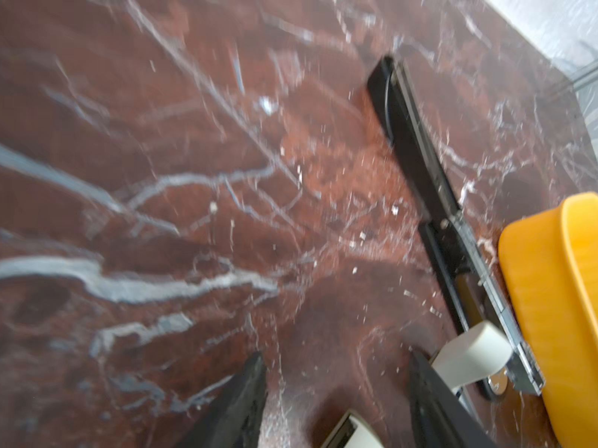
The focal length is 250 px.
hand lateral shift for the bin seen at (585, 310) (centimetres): 20 to the right
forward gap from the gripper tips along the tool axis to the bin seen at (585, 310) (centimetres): 9
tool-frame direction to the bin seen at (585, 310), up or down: down
